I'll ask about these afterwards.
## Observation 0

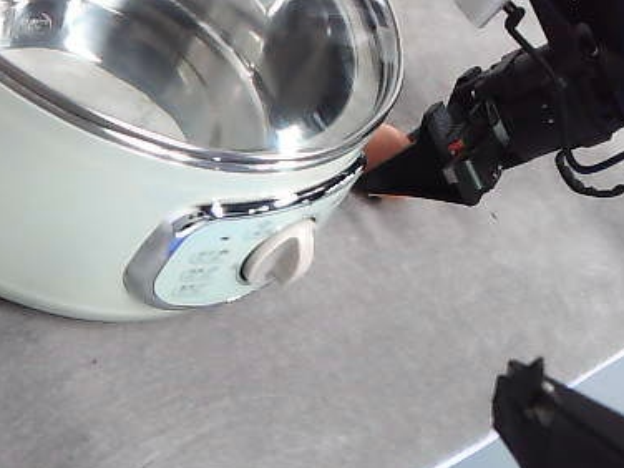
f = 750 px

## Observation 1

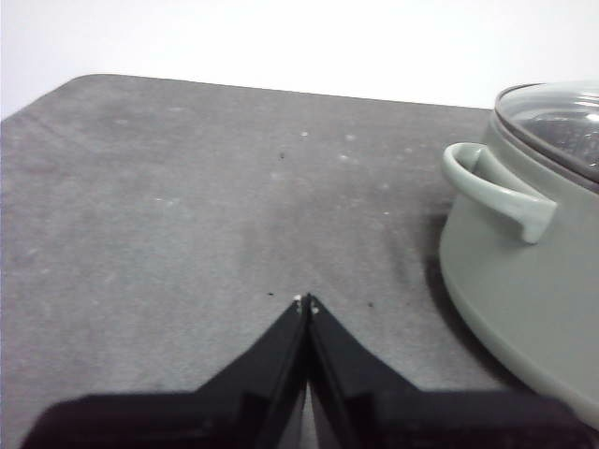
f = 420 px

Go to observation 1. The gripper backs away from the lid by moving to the left.
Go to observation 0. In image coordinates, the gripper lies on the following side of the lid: right.
